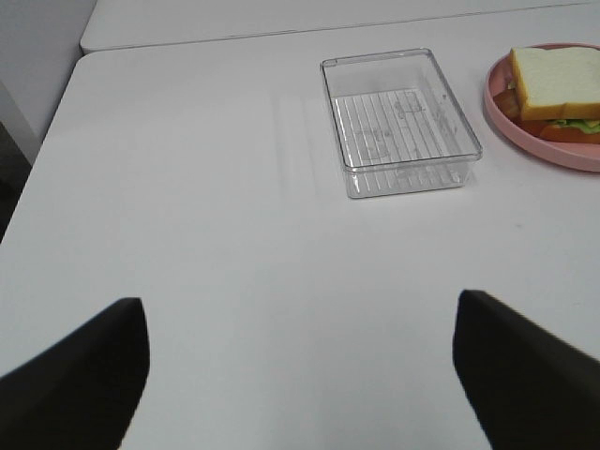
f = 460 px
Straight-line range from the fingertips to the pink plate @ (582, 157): 44.8 centimeters.
